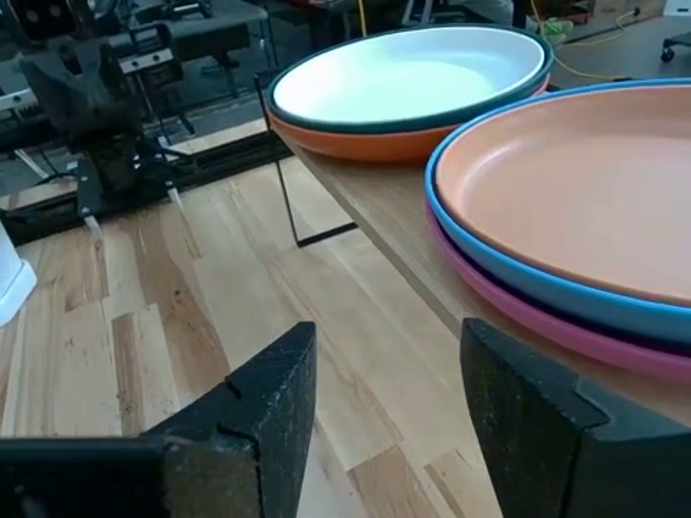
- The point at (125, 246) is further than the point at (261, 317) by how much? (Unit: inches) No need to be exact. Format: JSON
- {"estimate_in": 5}
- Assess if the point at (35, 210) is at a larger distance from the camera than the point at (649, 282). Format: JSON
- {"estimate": true}
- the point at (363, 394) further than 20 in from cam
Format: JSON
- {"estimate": false}
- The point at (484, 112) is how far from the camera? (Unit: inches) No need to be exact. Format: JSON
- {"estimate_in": 10}
